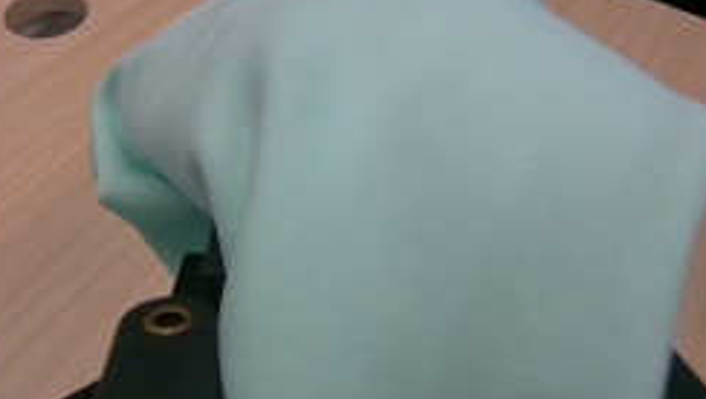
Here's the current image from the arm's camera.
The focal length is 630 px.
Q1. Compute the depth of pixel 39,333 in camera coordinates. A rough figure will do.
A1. 25cm

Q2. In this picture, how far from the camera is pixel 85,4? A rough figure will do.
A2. 37cm

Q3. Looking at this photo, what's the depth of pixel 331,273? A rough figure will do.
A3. 7cm

